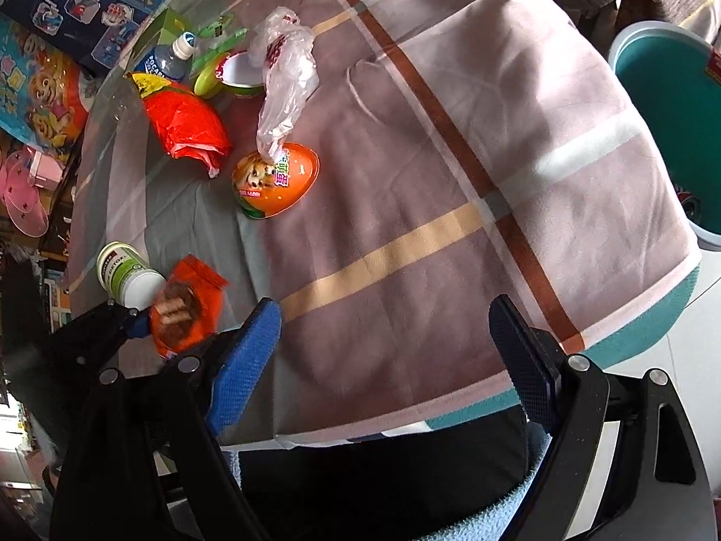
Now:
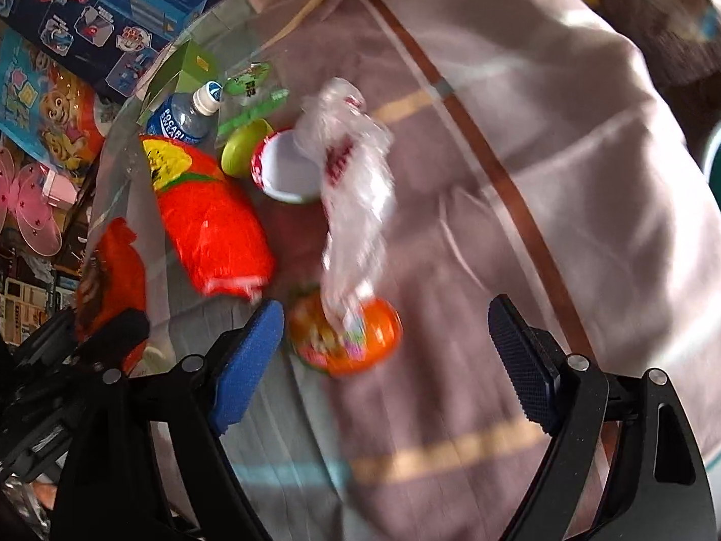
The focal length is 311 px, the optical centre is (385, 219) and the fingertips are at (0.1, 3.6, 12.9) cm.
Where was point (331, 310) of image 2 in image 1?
[261, 140]
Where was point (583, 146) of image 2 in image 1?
[454, 18]
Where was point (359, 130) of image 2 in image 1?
[291, 31]
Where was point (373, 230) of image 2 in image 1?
[296, 90]
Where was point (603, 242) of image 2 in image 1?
[474, 75]
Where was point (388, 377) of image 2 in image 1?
[309, 206]
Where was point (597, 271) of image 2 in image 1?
[470, 95]
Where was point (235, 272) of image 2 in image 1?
[198, 140]
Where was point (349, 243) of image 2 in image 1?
[278, 100]
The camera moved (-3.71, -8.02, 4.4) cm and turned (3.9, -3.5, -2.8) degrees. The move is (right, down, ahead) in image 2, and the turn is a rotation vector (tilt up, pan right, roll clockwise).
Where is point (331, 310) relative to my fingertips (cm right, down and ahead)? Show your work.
Match in image 1: (261, 140)
Lens distortion: small
Without the rotation = (261, 140) rotated by (-3.9, 3.5, 2.8) degrees = (288, 158)
Shift in y = 158 - 310 = -152 px
Pixels from centre = 158 - 219 = -61 px
Depth = (focal length · move down - pixels from centre · move ahead) / shift = (311 · (-8.02) - (-61) · 4.4) / (-152) = (-2494.22 - (-268.4)) / (-152) = -2225.82 / (-152) = 14.6 cm
Right of the camera ≈ -2.6 cm
Down from the camera ≈ 4.5 cm
Offset = (right, down, depth) - fingertips = (-2.6, 4.5, 14.6) - (0.1, 3.6, 12.9) = (-2.7, 0.9, 1.7) cm
Between the fingers? maybe
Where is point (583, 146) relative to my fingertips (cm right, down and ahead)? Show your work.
Match in image 1: (454, 18)
Lens distortion: too large to triangulate
Estimated depth ≈ 12.9 cm
Right of the camera ≈ 9.9 cm
Down from the camera ≈ -3.6 cm
Offset = (right, down, depth) - fingertips = (9.9, -3.6, 12.9) - (0.1, 3.6, 12.9) = (9.8, -7.2, 0.0) cm
Between the fingers? no
